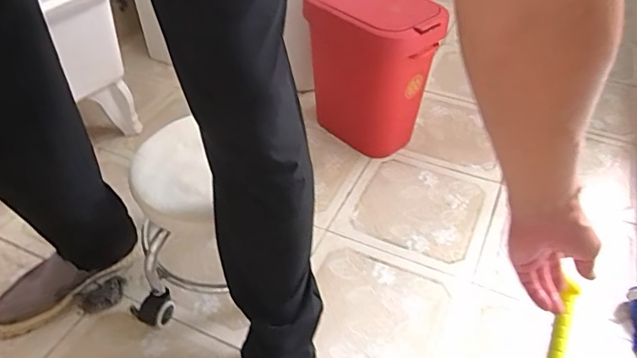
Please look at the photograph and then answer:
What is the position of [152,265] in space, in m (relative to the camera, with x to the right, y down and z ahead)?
(-0.267, 0.140, 0.770)

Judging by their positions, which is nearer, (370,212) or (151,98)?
(370,212)

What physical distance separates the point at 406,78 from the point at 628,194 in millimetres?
588

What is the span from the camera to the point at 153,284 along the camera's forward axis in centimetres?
78.7

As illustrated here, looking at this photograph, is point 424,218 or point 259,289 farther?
point 424,218

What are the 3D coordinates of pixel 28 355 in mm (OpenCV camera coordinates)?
(-476, 291, 785)

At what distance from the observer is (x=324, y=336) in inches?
31.80

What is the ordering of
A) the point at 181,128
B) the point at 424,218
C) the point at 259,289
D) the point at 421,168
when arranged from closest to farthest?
the point at 259,289
the point at 181,128
the point at 424,218
the point at 421,168

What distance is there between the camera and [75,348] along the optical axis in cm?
79.4

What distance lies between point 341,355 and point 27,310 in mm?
546

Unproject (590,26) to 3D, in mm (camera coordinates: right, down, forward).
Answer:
(162, -91, 284)

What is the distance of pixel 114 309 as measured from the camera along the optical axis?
2.749 ft

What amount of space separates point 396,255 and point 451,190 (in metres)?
0.233

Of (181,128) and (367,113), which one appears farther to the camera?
(367,113)

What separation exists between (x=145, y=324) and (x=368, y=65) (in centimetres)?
64.8

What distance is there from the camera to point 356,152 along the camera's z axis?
45.69 inches

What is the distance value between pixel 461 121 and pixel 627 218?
0.440 m

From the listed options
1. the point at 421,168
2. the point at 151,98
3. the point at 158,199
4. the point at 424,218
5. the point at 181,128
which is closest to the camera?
the point at 158,199

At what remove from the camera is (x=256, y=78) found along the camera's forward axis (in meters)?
0.443

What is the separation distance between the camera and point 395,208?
1035mm

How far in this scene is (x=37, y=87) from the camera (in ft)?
1.963

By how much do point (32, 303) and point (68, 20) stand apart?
1.839ft

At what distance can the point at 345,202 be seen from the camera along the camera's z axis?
1.031 metres
